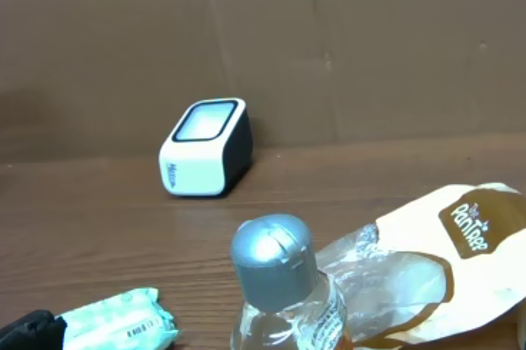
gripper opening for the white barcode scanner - 11.6 centimetres
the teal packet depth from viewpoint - 34.7 centimetres
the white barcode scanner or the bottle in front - The bottle
